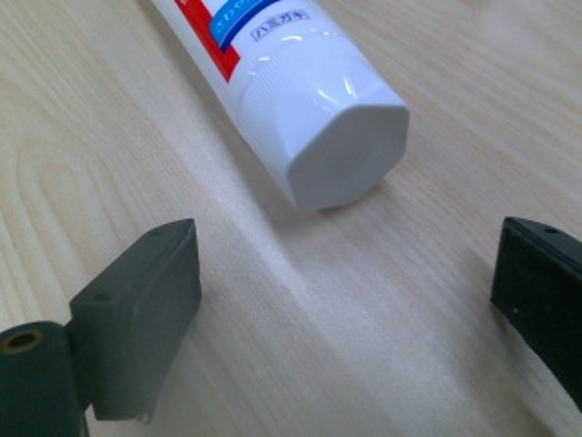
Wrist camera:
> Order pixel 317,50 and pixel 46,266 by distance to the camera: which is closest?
Going with pixel 317,50.
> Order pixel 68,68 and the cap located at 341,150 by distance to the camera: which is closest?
Going with the cap located at 341,150.
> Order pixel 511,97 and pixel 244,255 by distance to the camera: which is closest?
Going with pixel 244,255.
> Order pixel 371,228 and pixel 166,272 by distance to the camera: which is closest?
Going with pixel 166,272.
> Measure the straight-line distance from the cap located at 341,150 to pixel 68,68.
That's roughly 120 mm.
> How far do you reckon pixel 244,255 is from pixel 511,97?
That's roughly 107 mm.
